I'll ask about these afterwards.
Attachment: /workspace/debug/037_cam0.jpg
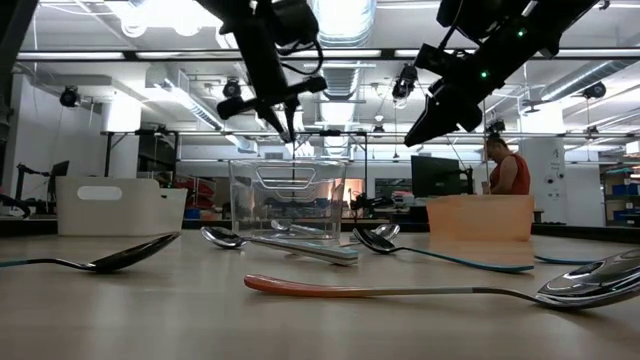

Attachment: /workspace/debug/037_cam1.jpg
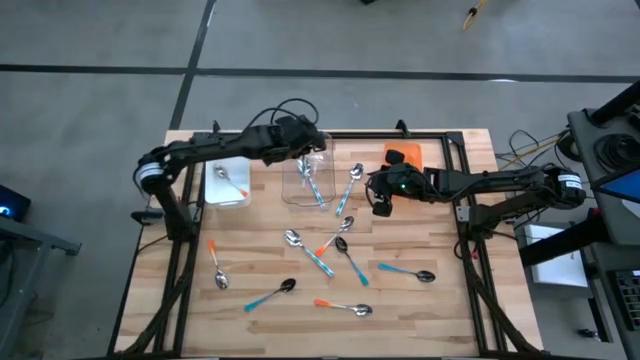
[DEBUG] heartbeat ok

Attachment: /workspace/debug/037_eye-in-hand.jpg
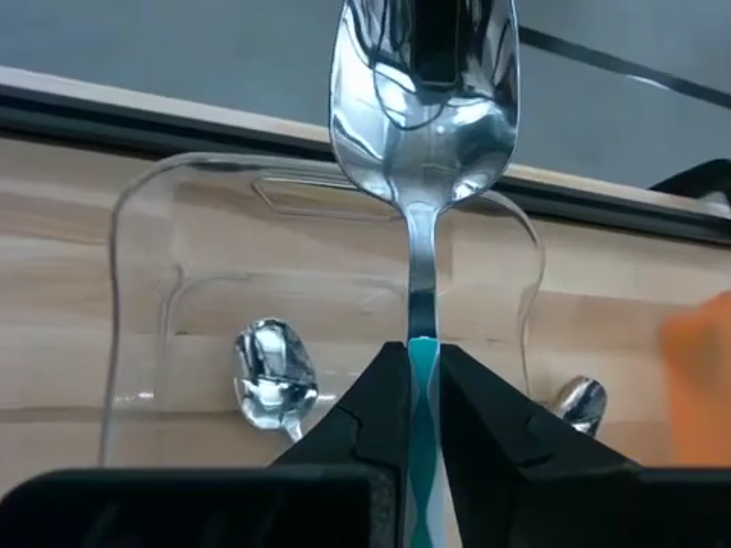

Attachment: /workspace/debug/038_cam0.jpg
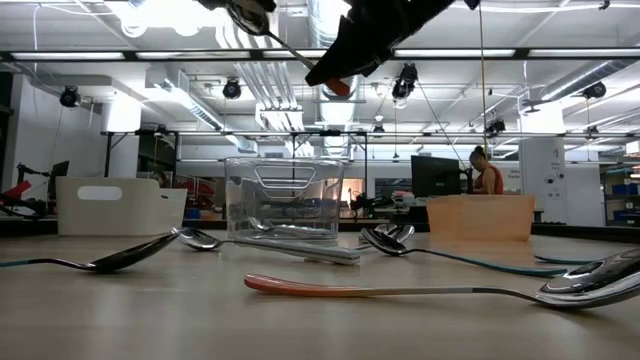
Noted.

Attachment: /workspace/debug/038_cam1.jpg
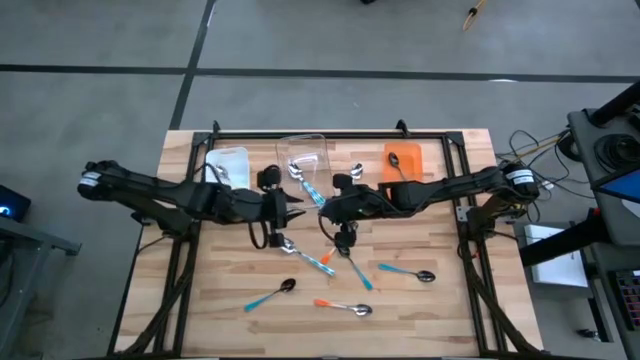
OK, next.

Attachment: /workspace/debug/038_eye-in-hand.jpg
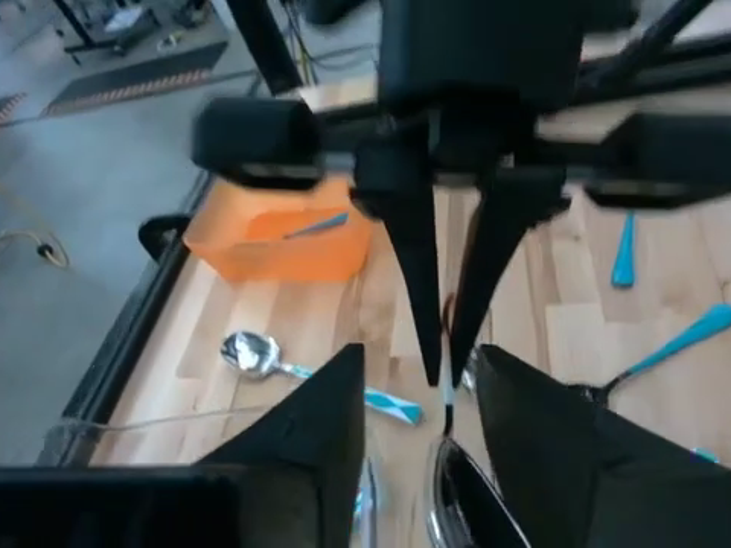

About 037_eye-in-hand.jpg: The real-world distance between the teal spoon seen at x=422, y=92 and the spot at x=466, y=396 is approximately 2.9 inches.
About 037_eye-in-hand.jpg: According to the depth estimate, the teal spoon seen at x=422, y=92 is 4.6 inches from the camera.
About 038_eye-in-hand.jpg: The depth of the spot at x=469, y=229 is 7.1 inches.
